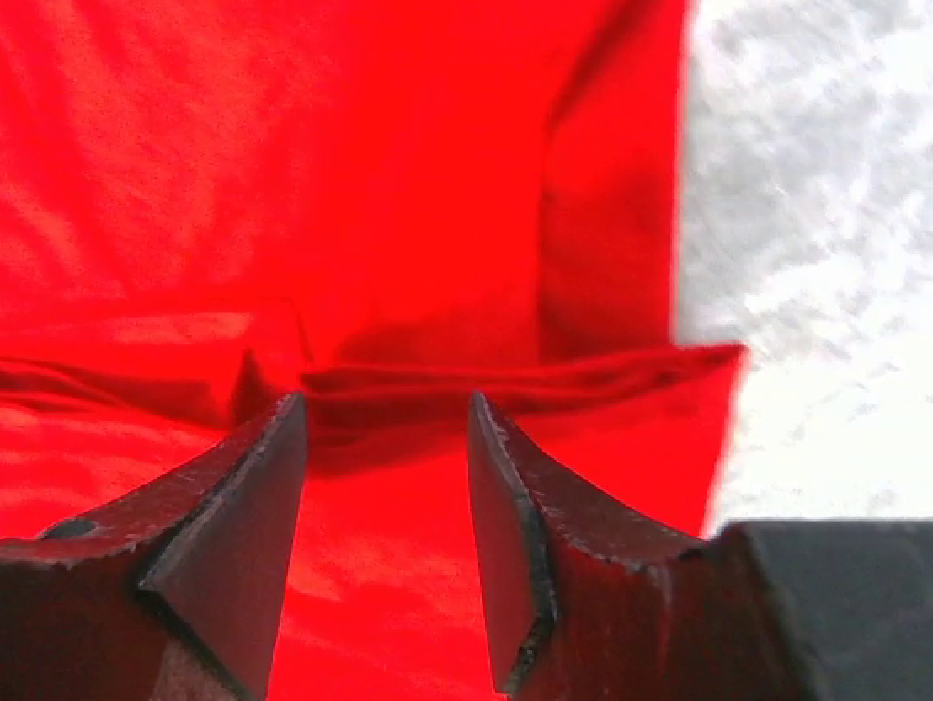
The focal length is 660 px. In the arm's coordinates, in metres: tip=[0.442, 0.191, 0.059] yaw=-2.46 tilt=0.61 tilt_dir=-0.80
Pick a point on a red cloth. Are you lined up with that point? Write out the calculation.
Red cloth: pixel (182, 177)
Where the gripper would land if it went straight down: (399, 355)
Gap right in the image ≈ -0.059 m
Gap up in the image ≈ 0.050 m
Image right, in the arm's axes = (cos(yaw), sin(yaw)) = (cos(-2.46), sin(-2.46)) = (-0.777, -0.630)
Image up, in the arm's axes = (-sin(yaw), cos(yaw)) = (0.630, -0.777)
Move = gap right · image right + gap up · image up = -0.059 · (-0.777, -0.630) + 0.050 · (0.630, -0.777) = (0.077, -0.002) m
Goal = tip + move = (0.442, 0.191) + (0.077, -0.002) = (0.519, 0.189) m
Length of the move = √(0.077² + (-0.002)²) = 0.077 m
Lined up (within 0.02 m)? 0.077 ≥ 0.02, so no
